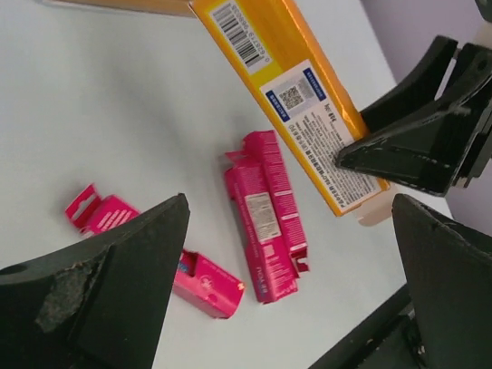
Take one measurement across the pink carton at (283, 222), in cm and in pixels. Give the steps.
True span: about 18.1 cm
Endpoints: (256, 132), (298, 272)
Span in pixels = sqrt((298 - 256)^2 + (272 - 132)^2) = 146 px
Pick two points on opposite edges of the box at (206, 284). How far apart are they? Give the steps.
True span: about 4.5 cm
Endpoints: (193, 305), (219, 266)
Span in pixels = sqrt((219 - 193)^2 + (305 - 266)^2) = 47 px
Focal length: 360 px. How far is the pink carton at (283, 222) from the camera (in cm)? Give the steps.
Depth = focal length * true span / span in pixels = 360 * 18.1 / 146 = 44.6 cm
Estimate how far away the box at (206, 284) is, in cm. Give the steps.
Depth = focal length * true span / span in pixels = 360 * 4.5 / 47 = 34.5 cm
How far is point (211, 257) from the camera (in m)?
0.39
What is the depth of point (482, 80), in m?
0.22
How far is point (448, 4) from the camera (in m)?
0.81
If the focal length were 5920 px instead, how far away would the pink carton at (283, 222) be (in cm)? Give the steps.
Depth = focal length * true span / span in pixels = 5920 * 18.1 / 146 = 733.9 cm
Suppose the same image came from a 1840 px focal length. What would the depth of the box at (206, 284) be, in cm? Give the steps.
Depth = focal length * true span / span in pixels = 1840 * 4.5 / 47 = 176.2 cm
